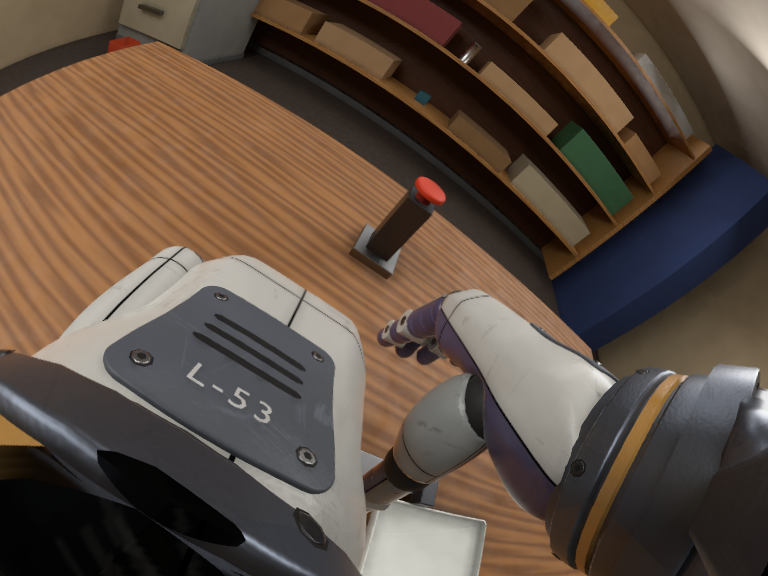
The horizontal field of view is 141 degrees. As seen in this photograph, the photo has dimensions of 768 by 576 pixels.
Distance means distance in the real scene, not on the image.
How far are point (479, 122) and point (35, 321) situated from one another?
11.379ft

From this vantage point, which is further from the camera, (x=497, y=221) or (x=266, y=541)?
(x=497, y=221)

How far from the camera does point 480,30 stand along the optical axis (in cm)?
216.8

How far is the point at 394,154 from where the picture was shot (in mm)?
2885

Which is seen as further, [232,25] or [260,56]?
[260,56]

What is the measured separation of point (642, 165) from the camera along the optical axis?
213.4cm

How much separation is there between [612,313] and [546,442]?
3.279 meters

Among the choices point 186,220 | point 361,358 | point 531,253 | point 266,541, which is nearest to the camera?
point 266,541

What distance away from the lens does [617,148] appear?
2.342m

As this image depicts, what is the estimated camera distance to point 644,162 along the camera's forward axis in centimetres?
210.7

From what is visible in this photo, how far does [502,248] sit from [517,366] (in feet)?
10.844

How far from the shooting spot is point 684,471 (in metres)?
0.027

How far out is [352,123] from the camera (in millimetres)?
2792

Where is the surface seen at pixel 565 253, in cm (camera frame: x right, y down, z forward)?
(208.8, -39.7, 315.6)

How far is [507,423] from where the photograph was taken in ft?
0.236

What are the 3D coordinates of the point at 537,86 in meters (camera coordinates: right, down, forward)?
(1.532, -2.011, 2.395)

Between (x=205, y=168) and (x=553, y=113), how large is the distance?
10.898ft

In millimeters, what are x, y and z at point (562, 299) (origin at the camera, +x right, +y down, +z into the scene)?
(2091, 135, 3243)

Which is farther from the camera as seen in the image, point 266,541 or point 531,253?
point 531,253

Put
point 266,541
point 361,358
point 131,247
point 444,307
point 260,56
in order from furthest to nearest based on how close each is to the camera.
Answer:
point 260,56 → point 131,247 → point 444,307 → point 361,358 → point 266,541

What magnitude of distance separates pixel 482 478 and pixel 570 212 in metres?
3.078

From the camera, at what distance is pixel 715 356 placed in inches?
72.57

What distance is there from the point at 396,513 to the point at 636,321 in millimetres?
3331
